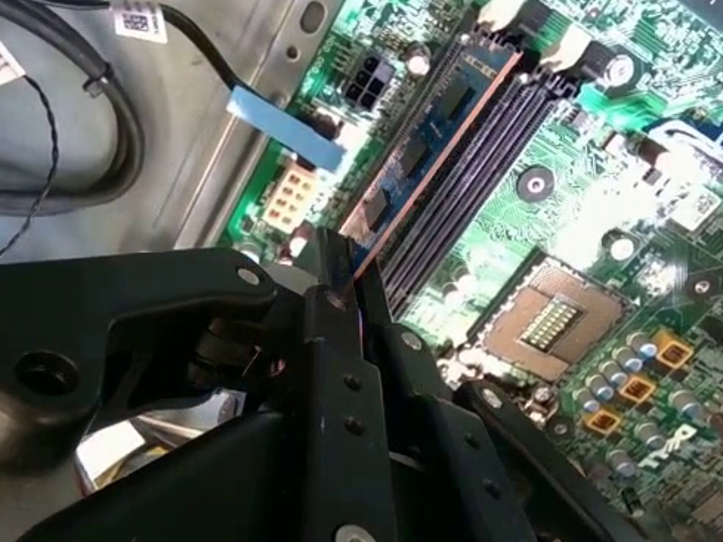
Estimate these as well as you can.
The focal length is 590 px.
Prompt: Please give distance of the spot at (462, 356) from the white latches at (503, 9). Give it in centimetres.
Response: around 11.8 centimetres

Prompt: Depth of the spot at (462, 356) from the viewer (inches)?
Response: around 8.6 inches

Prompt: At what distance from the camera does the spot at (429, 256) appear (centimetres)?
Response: around 19.4 centimetres

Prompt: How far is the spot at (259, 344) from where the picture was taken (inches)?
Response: around 4.3 inches

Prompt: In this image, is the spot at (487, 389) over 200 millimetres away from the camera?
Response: no

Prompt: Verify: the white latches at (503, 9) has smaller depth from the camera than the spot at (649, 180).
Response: yes

